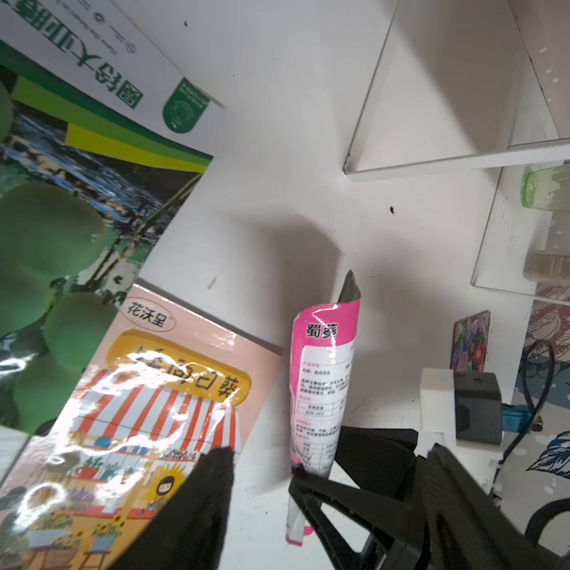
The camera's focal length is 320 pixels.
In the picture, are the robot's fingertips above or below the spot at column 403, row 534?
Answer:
Above
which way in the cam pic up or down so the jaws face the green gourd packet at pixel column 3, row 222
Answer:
Up
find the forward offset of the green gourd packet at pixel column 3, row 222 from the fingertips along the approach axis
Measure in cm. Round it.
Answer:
6 cm
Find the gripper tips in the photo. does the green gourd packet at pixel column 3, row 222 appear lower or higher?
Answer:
Higher
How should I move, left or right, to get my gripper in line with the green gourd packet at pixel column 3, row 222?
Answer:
Left
